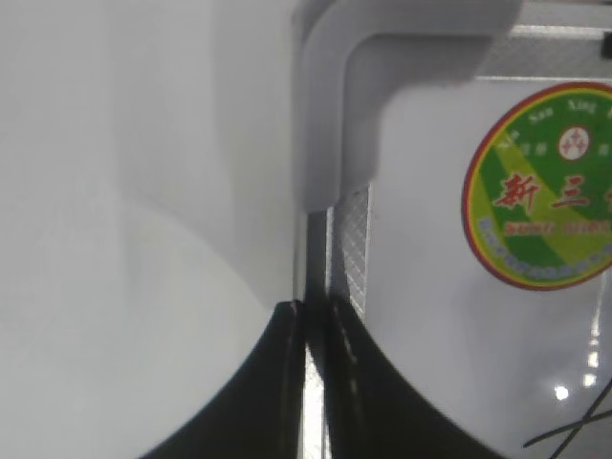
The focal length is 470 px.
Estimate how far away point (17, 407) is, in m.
0.124
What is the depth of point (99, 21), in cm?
10.1
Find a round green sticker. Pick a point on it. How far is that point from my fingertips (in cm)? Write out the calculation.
Where the fingertips would meet: pixel (316, 352), depth ~ 12.0 cm
Round green sticker: pixel (538, 185), depth ~ 12.2 cm
Ahead = object depth - fingertip depth = 12.2 - 12.0 = 0.2 cm
Right of the fingertips ~ 5.7 cm
Down from the fingertips ~ -4.3 cm
Straight-line distance = sqrt(ahead**2 + right**2 + down**2) = sqrt(0.2**2 + 5.7**2 + (-4.3)**2) = 7.1 cm
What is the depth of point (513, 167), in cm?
12.0
